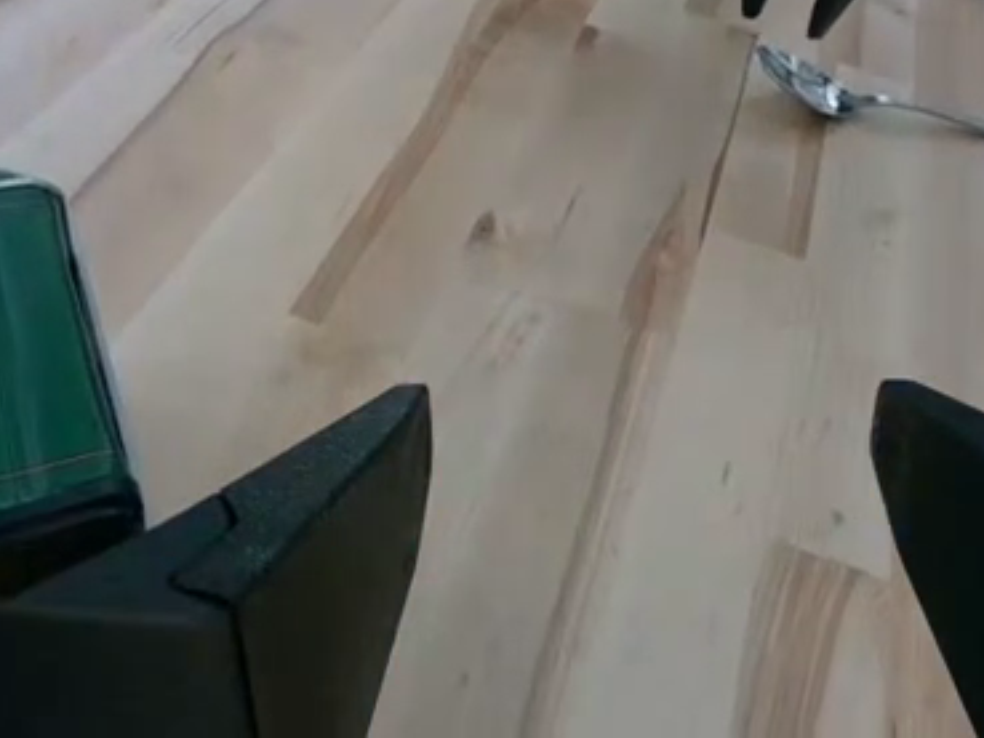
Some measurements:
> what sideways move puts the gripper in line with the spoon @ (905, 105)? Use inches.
6.2 to the right
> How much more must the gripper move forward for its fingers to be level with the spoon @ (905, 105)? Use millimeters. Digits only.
355
